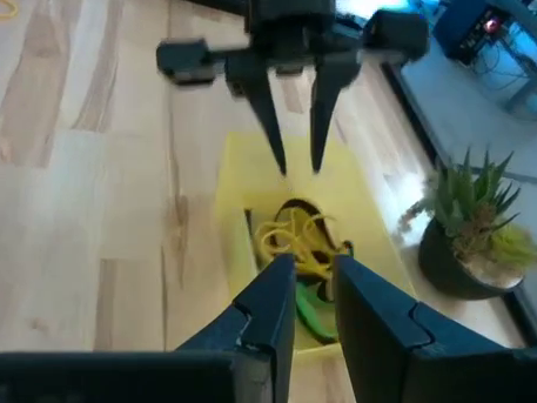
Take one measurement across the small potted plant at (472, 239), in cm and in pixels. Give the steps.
Actual size ~ 12.2 cm
Edge pixels: (450, 169), (490, 296)
Size in pixels = sqrt((490 - 450)**2 + (296 - 169)**2) = 133 px
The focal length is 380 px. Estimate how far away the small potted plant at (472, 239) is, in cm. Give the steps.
Distance = focal length * actual size / size in pixels = 380 * 12.2 / 133 = 34.9 cm
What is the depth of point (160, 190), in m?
0.334
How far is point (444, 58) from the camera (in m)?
3.179
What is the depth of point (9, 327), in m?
0.233
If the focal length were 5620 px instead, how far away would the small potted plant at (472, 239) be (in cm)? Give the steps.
Distance = focal length * actual size / size in pixels = 5620 * 12.2 / 133 = 515.5 cm
